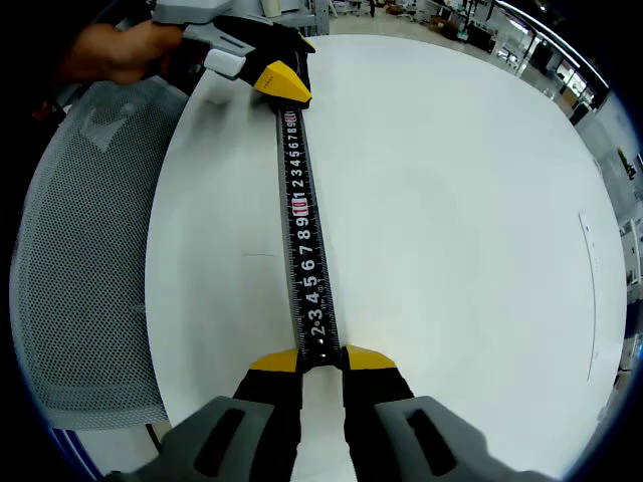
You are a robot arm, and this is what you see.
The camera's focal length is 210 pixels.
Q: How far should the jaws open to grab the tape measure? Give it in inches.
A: 0.9 inches
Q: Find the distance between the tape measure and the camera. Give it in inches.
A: 4.9 inches
